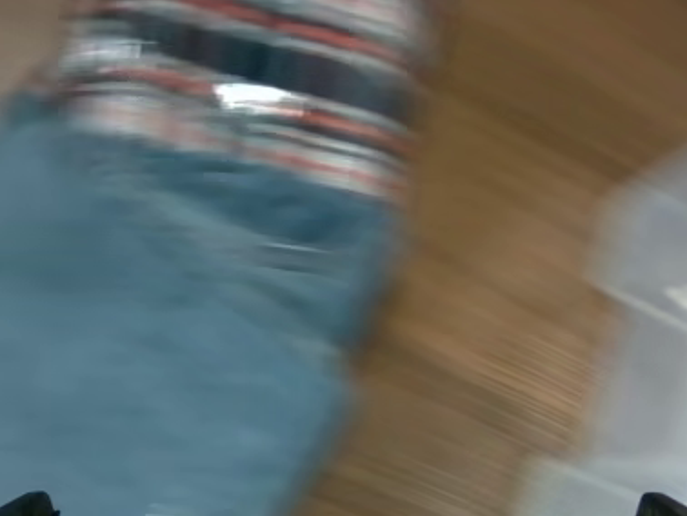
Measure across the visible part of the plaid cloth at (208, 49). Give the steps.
Physical size ≈ 17.2 cm
Endpoints: (73, 21), (413, 93)
Size in the image = √((413 - 73)² + (93 - 21)²) = 348 px
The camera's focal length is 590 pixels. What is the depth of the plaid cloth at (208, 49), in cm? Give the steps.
Depth = focal length · physical size / size in the image = 590 · 17.2 / 348 = 29.2 cm
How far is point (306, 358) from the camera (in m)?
0.287
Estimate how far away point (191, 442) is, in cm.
27.1
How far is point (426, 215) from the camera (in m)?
0.314
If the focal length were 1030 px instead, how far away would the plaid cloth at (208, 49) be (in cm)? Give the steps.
Depth = focal length · physical size / size in the image = 1030 · 17.2 / 348 = 50.9 cm
